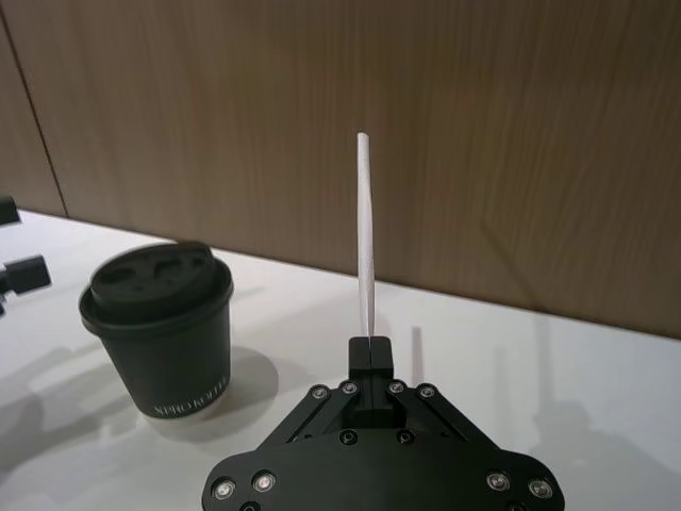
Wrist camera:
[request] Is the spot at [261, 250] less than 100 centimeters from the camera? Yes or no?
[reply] yes
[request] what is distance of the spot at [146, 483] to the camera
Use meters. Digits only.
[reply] 0.222
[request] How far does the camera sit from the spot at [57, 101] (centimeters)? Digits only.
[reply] 48.3
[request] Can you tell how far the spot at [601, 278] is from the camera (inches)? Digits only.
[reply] 14.6
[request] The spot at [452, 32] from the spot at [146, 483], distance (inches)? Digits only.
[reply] 14.1
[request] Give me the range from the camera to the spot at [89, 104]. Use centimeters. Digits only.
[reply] 46.9
